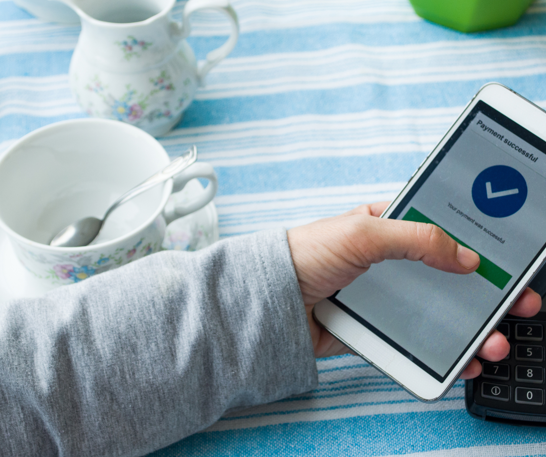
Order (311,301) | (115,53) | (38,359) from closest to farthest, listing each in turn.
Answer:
(38,359) → (311,301) → (115,53)

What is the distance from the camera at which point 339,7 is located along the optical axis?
1.82 feet

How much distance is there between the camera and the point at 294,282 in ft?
1.01

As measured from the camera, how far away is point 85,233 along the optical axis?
40cm

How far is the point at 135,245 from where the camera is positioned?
1.15ft

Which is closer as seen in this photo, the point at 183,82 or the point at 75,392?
the point at 75,392

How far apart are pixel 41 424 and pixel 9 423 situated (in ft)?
0.05

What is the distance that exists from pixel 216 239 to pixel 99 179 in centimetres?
10

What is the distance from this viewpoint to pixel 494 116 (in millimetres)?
341

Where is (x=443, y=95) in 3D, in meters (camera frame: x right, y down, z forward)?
(0.15, -0.12, 0.49)

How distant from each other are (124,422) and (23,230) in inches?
6.7

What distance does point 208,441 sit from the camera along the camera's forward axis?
0.33 meters

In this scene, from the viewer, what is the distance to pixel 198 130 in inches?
19.0

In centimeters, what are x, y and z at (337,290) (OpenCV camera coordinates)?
(4, 4, 34)

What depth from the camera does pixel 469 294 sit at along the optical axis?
1.10ft

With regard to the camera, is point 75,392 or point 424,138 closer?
point 75,392

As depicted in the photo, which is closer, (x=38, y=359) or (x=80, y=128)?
(x=38, y=359)

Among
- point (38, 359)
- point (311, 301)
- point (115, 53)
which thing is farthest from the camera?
point (115, 53)

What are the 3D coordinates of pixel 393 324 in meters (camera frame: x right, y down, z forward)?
(0.07, 0.06, 0.34)

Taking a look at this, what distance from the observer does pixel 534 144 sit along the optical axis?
0.33 meters

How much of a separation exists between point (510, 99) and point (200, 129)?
10.1 inches

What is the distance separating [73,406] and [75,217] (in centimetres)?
17

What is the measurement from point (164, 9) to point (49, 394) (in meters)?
0.29
